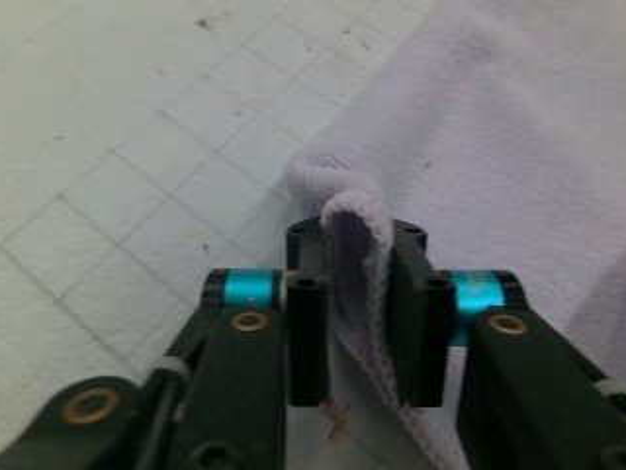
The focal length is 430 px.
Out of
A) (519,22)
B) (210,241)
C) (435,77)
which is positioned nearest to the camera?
(210,241)

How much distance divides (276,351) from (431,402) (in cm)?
3.3

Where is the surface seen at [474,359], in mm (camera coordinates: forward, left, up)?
(70, -26, -20)

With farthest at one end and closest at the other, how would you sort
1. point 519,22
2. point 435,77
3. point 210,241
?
point 519,22 → point 435,77 → point 210,241

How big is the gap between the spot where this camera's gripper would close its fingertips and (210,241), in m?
0.038

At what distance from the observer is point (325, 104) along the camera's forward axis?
0.452 feet

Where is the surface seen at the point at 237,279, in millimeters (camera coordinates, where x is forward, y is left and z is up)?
(82, 14, -8)

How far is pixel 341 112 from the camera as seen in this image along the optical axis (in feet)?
0.430

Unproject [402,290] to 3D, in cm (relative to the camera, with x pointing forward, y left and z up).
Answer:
(8.2, -1.7, -1.1)

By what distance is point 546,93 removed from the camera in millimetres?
147

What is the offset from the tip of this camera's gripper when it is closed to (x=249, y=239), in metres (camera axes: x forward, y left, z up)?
(0.004, 0.027, 0.006)

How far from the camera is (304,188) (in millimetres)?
109

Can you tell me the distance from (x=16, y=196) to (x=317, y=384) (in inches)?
3.97

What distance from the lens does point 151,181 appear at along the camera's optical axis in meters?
0.123

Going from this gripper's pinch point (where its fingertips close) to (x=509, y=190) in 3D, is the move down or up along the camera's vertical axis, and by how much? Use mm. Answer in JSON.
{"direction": "up", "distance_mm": 20}

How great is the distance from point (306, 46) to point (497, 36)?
7.2 centimetres

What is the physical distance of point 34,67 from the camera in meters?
0.137

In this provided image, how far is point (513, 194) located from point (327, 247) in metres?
0.065

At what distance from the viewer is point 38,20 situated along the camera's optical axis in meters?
0.146

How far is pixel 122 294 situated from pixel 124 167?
39 mm

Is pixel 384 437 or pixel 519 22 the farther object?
pixel 519 22

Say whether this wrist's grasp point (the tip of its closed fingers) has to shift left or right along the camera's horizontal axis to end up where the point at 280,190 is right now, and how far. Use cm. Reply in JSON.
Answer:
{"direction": "left", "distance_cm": 1.9}

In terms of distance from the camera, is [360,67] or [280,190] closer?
[280,190]

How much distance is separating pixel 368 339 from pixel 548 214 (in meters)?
0.067

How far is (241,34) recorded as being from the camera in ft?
0.490

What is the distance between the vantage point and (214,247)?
0.116 metres
